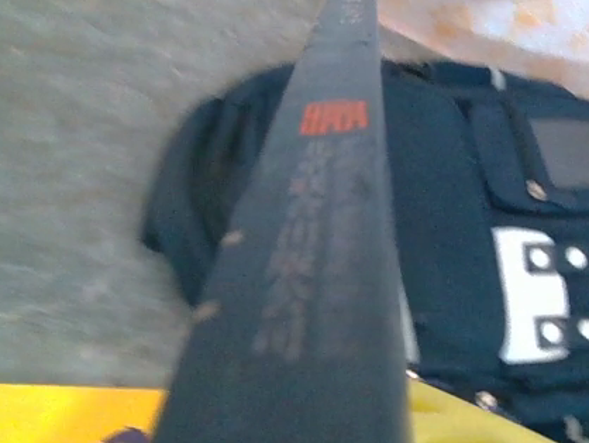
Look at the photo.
* **camera depth of the spot at [420, 229]:** 42 cm
* **camera depth of the spot at [169, 64]:** 49 cm
* **camera depth of the spot at [21, 117]:** 42 cm
* **camera depth of the spot at [458, 117]:** 47 cm
